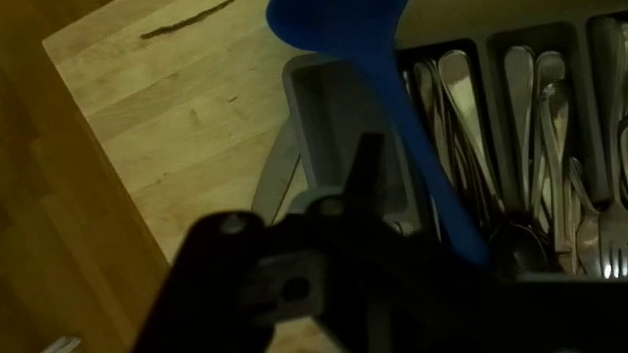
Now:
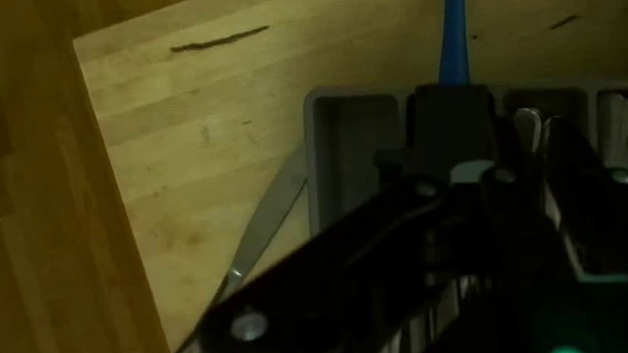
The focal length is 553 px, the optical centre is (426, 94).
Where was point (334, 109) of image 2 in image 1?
[315, 75]
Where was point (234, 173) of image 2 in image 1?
[230, 151]
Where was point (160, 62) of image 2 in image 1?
[133, 51]
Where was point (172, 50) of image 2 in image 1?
[142, 37]
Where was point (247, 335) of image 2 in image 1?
on the gripper
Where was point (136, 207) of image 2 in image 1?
[142, 196]
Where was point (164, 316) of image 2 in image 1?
hidden
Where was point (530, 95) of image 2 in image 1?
[517, 33]
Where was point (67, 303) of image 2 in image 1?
[122, 269]
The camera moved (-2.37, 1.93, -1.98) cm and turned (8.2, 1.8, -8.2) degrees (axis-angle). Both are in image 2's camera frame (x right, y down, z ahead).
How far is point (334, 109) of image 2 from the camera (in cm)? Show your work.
Match in image 1: (315, 75)
Lens distortion: small
Corrected for the turn = (315, 75) rotated by (-8.2, -1.8, 8.2) degrees = (295, 137)
Parallax in x = 295 − 334 = -39 px
Pixels from centre = 295 − 426 = -131 px
Depth = (focal length × move right − pixels from centre × move ahead) / parallax = (553 × (-2.37) − (-131) × (-1.98)) / (-39) = (-1310.61 − 259.38) / (-39) = -1569.99 / (-39) = 40.3 cm
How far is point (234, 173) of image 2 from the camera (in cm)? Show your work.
Match in image 1: (230, 151)
Lens distortion: small
Corrected for the turn = (230, 151) rotated by (-8.2, -1.8, 8.2) degrees = (194, 202)
Parallax in x = 194 − 234 = -40 px
Pixels from centre = 194 − 426 = -232 px
Depth = (focal length × move right − pixels from centre × move ahead) / parallax = (553 × (-2.37) − (-232) × (-1.98)) / (-40) = (-1310.61 − 459.36) / (-40) = -1769.97 / (-40) = 44.2 cm
